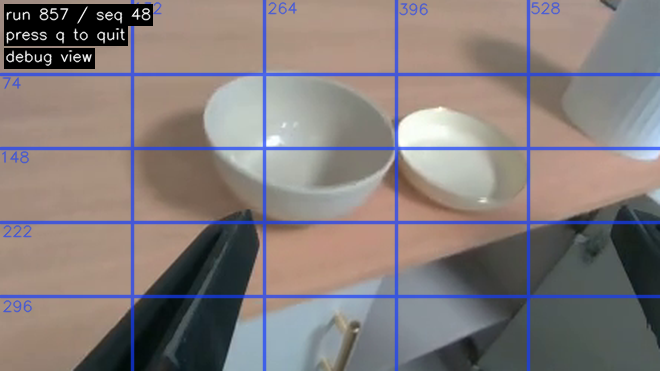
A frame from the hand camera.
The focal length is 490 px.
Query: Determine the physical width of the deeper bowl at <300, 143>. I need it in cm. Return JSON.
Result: {"result_cm": 13.4}
